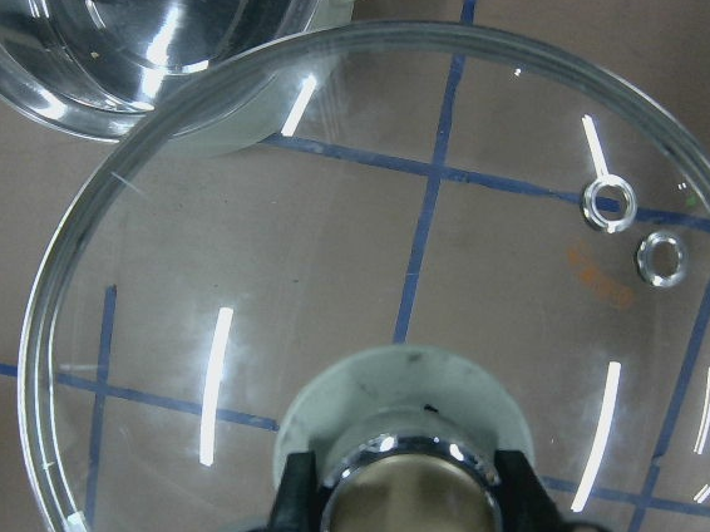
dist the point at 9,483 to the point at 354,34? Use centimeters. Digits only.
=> 53.9
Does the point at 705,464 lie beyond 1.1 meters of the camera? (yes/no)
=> no
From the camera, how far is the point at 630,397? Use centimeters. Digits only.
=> 47.2
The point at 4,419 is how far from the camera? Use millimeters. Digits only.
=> 517
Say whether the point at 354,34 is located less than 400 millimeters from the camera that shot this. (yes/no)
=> yes
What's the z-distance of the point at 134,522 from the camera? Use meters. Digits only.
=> 0.439
